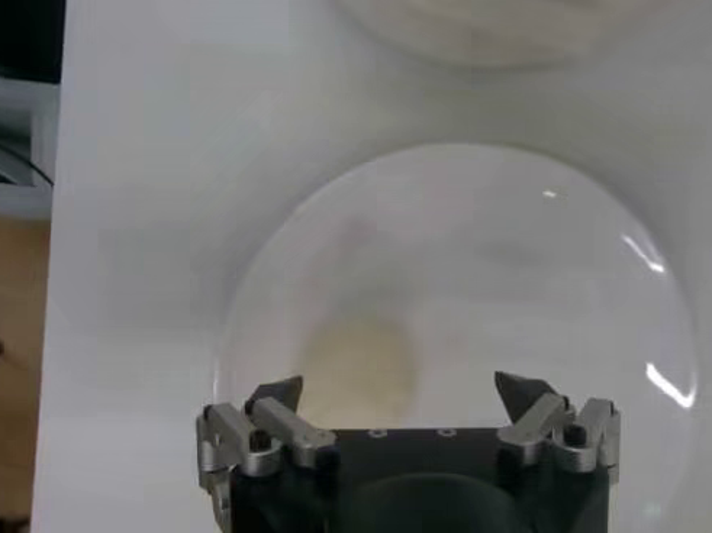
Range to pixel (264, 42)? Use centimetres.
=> Pixel (264, 42) appears at a camera distance of 31.6 centimetres.
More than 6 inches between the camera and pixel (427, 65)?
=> yes
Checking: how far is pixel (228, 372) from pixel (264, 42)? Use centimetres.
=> Pixel (228, 372) and pixel (264, 42) sit about 21.4 centimetres from each other.
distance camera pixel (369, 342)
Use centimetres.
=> The range from the camera to pixel (369, 342) is 31.6 centimetres.
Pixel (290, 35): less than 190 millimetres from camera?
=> no
